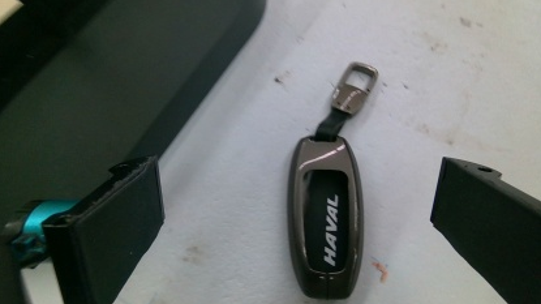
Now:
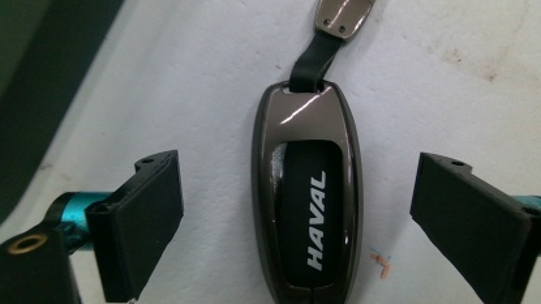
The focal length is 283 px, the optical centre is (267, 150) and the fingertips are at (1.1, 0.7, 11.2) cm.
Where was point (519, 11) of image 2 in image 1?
[463, 103]
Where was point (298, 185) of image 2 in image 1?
[319, 203]
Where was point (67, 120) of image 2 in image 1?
[165, 154]
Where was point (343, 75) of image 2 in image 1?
[350, 136]
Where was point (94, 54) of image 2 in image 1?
[190, 115]
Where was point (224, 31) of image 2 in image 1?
[273, 107]
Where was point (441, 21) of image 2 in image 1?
[413, 107]
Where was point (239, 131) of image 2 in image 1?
[279, 168]
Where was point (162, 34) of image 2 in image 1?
[234, 106]
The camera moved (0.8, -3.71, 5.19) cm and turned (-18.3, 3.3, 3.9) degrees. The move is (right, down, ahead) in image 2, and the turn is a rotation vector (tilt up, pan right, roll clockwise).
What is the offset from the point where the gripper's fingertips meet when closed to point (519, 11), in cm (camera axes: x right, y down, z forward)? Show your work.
Same point in image 1: (463, 103)
Lens distortion: small
With the camera's turn undone = (463, 103) rotated by (18.3, -3.3, -3.9) degrees = (454, -9)
Parallax in x = 454 - 519 = -65 px
Pixels from centre = 454 - 267 = 187 px
Depth = (focal length × move right - pixels from centre × move ahead) / parallax = (283 × 0.8 - 187 × 5.19) / (-65) = (226.4 - 970.53) / (-65) = -744.13 / (-65) = 11.4 cm
Right of the camera = (x - centre x) × depth / focal length = (519 - 267) × 11.4 / 283 = 10.2 cm
Down from the camera = (y - centre y) × depth / focal length = (11 - 150) × 11.4 / 283 = -5.6 cm
From the fingertips = (right, down, depth) - fingertips = (10.2, -5.6, 11.4) - (1.1, 0.7, 11.2) = (9.1, -6.3, 0.2) cm
Between the fingers? no
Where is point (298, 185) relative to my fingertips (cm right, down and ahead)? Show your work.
Same point in image 1: (319, 203)
Lens distortion: small
With the camera's turn undone = (319, 203) rotated by (18.3, -3.3, -3.9) degrees = (302, 109)
Parallax in y = 109 - 185 = -76 px
Pixels from centre = 109 - 150 = -41 px
Depth = (focal length × move down - pixels from centre × move ahead) / parallax = (283 × (-3.71) - (-41) × 5.19) / (-76) = (-1049.93 - (-212.79)) / (-76) = -837.14 / (-76) = 11.0 cm
Right of the camera = (x - centre x) × depth / focal length = (298 - 267) × 11.0 / 283 = 1.2 cm
Down from the camera = (y - centre y) × depth / focal length = (185 - 150) × 11.0 / 283 = 1.4 cm
From the fingertips = (right, down, depth) - fingertips = (1.2, 1.4, 11.0) - (1.1, 0.7, 11.2) = (0.1, 0.7, -0.2) cm
Between the fingers? yes
